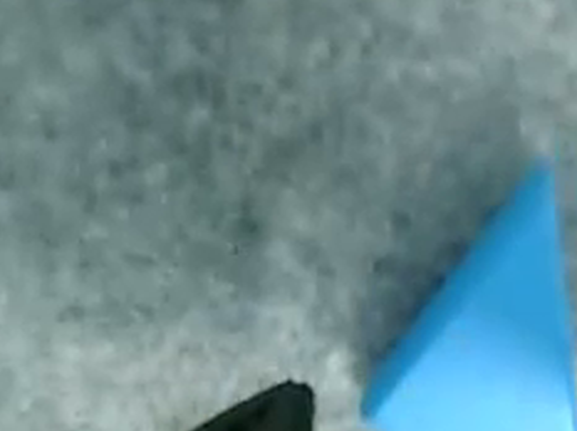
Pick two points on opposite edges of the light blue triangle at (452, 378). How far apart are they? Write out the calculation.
Real size ~ 2.4 cm
Edges: (367, 389), (574, 364)
Size in pixels = sqrt((574 - 367)**2 + (389 - 364)**2) = 209 px
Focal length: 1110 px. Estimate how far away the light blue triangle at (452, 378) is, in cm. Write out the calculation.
Distance = focal length * real size / size in pixels = 1110 * 2.4 / 209 = 12.7 cm
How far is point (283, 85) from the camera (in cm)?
12.6
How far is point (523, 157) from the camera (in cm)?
12.8
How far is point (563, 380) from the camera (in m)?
0.12
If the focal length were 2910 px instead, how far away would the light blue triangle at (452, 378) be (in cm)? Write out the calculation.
Distance = focal length * real size / size in pixels = 2910 * 2.4 / 209 = 33.4 cm
